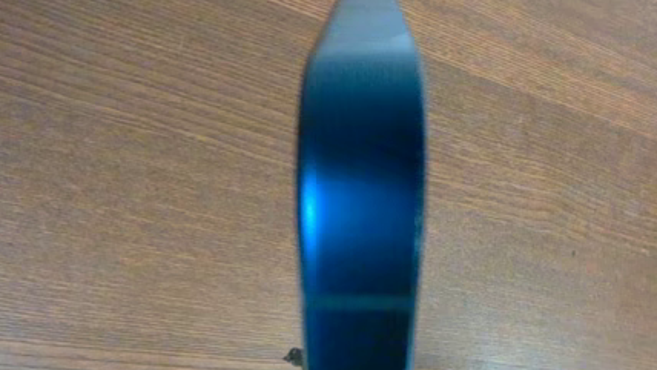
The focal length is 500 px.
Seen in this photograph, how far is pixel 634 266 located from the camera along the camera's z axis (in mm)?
436

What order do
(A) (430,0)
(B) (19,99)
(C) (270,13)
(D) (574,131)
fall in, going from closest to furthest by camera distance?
(B) (19,99) < (C) (270,13) < (A) (430,0) < (D) (574,131)

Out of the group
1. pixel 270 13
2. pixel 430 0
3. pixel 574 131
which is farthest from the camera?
pixel 574 131

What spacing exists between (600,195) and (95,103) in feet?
1.321

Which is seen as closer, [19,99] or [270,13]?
[19,99]

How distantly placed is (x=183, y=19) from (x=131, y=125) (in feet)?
0.250

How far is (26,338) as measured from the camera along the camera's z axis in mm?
315

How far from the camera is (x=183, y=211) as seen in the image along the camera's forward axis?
0.338 metres

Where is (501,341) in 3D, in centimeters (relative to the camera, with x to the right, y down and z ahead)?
(14.5, 13.1, 40.1)

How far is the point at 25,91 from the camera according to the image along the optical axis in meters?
0.314

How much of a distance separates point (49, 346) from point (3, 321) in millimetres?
30

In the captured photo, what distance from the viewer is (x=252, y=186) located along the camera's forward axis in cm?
34.9

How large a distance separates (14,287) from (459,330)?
312 millimetres

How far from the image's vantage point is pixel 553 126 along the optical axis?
16.14 inches

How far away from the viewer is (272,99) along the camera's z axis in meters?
0.351

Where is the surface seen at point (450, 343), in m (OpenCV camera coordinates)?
(0.099, 0.128, 0.390)

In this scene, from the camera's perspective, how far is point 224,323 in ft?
1.132

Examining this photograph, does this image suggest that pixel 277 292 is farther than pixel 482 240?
No

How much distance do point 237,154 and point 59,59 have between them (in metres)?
0.119

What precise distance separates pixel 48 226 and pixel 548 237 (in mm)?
372

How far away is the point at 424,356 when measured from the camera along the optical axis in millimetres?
384

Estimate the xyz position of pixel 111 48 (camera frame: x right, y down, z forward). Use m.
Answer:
(-0.134, -0.084, 0.325)

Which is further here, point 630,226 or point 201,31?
point 630,226
